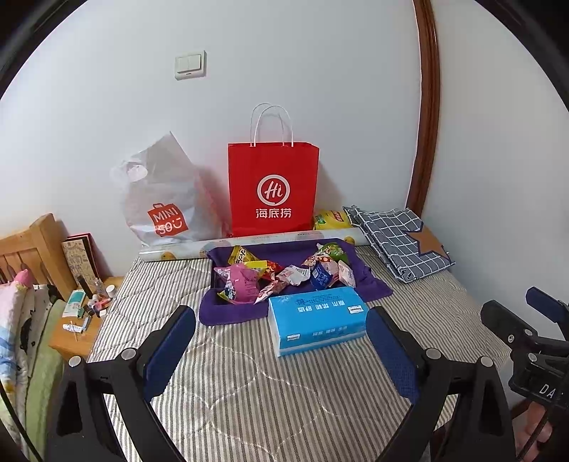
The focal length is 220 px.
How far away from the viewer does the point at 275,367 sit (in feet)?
0.962

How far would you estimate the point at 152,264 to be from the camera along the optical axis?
1.660 ft

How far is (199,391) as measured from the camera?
0.246 metres

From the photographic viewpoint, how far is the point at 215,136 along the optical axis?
540mm

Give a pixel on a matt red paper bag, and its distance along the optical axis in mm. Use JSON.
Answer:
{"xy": [272, 188], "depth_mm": 549}

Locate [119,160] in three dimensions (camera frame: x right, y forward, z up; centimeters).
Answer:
(-50.1, 50.1, 26.9)

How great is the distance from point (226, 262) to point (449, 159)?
0.794 meters

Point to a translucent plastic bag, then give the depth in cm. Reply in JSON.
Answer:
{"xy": [164, 202], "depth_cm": 46.5}

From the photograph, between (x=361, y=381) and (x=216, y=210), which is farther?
(x=216, y=210)

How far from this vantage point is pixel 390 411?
0.707 feet

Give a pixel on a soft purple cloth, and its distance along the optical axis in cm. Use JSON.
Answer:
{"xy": [370, 280], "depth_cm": 42.9}

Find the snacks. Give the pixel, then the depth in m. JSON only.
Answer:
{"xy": [284, 273], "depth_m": 0.457}

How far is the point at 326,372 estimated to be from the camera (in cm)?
28.5

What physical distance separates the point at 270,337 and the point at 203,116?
1.878ft

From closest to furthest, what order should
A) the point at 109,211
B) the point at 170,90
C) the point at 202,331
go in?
the point at 202,331, the point at 170,90, the point at 109,211

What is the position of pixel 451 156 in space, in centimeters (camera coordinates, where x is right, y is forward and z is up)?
(58.5, 52.9, 31.2)

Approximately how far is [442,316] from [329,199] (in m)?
0.509

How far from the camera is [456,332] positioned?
32.1cm

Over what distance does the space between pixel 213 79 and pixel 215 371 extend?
2.211 feet

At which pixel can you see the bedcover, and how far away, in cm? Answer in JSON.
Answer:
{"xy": [248, 383], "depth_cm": 26.7}

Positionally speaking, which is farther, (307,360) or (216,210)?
(216,210)

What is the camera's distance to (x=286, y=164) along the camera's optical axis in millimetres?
519

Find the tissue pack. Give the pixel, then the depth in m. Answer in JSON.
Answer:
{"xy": [316, 320], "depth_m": 0.309}
